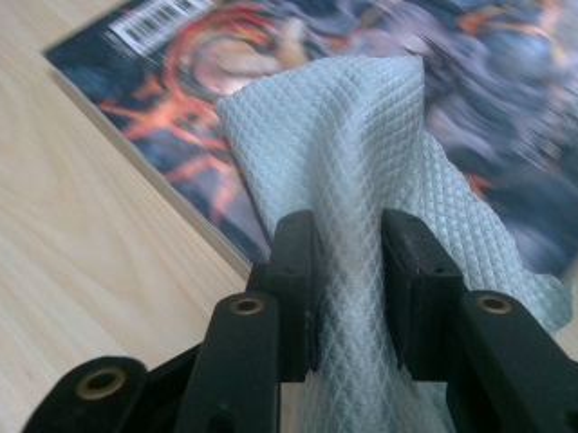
From the lens, the spot at x=64, y=367 is about 115 millimeters away.
The range from the camera to the spot at x=465, y=100 is 132 millimeters.
A string stretched from the spot at x=64, y=367 to the spot at x=550, y=78 would measure 188 millimeters.
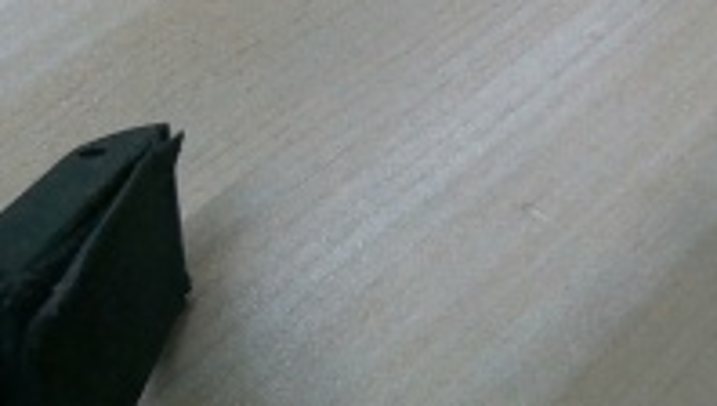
From the lens, the spot at x=400, y=74 is about 116 millimeters away.
The range from the camera to the spot at x=66, y=85 is 119 millimeters.
A string stretched from the spot at x=686, y=52 to the spot at x=38, y=237 would measure 93 millimeters.
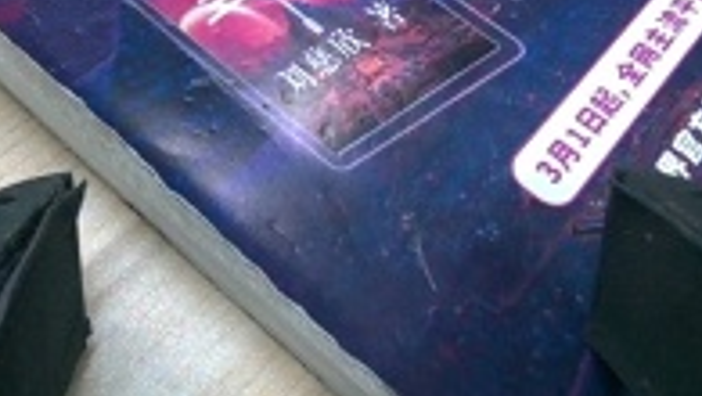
From the lens, the spot at x=631, y=387 is about 89 millimeters away.
The range from the camera to the spot at x=311, y=264 is 105 millimeters.
A string stretched from the spot at x=437, y=271 to the spot at x=631, y=387 would measure 29 millimeters.
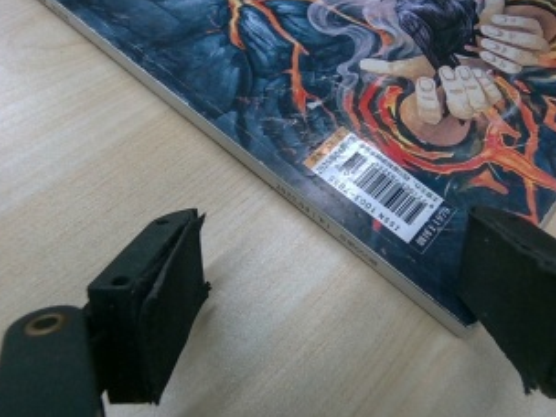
From the lens, the spot at x=103, y=196 is about 126 millimeters away.
The range from the camera to the spot at x=302, y=33 is 151 millimeters.
A string stretched from the spot at x=21, y=286 to the spot at x=103, y=196 would measure 33 millimeters.
